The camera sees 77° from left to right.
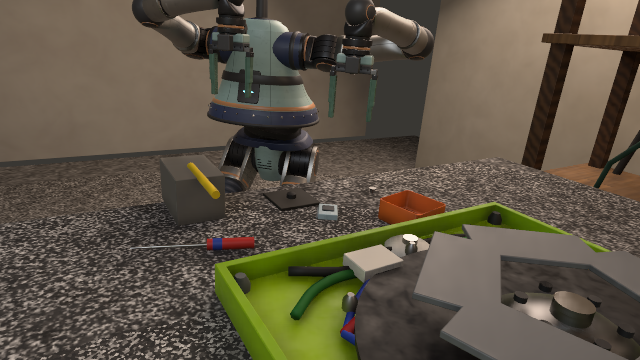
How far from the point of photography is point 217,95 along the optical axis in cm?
135.3

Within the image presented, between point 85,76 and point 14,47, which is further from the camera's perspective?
point 85,76

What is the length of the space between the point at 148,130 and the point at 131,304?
341.6 centimetres

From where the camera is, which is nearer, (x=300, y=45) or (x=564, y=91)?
(x=300, y=45)

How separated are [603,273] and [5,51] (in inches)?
150.05

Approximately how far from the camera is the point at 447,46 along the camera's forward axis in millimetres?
3346

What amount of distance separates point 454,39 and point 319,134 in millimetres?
1873

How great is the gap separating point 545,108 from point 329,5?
3.113m

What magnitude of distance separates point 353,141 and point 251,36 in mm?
3490

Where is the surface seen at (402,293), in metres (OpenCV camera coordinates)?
(0.120, 0.165, 0.582)

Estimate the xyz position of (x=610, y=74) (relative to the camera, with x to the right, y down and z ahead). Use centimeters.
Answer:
(171.6, -62.3, 236.1)

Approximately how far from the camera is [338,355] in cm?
48.8

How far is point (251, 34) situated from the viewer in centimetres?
124.0

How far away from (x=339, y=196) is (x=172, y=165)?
1.357 feet

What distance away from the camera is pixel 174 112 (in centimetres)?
373.7

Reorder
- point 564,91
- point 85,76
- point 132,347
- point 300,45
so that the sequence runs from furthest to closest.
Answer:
1. point 85,76
2. point 564,91
3. point 300,45
4. point 132,347

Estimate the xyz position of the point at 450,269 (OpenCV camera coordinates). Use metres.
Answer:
(0.166, 0.114, 0.508)

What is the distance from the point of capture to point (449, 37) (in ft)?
10.886

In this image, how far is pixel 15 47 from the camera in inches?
117.97

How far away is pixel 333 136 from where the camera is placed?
476.4 centimetres

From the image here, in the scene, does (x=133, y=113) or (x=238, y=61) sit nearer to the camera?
(x=238, y=61)

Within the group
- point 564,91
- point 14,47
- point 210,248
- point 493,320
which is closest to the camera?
point 493,320

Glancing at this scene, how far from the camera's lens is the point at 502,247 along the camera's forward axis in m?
0.576
